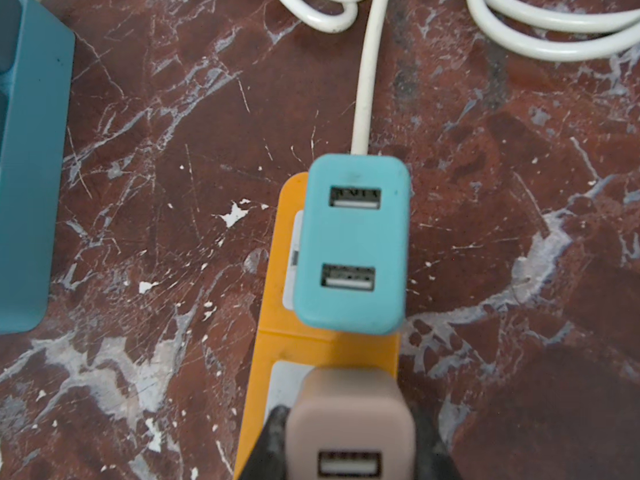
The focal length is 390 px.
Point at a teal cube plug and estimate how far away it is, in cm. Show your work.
Pixel: (352, 257)
Endpoints: (300, 240), (407, 247)
Size in pixels = sqrt((407 - 300)^2 + (247 - 240)^2) = 107 px
True size ≈ 2.5 cm
Depth = focal length * true size / size in pixels = 390 * 2.5 / 107 = 9.1 cm
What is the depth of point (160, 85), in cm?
20.8
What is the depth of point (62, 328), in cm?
17.9
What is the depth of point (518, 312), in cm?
15.4
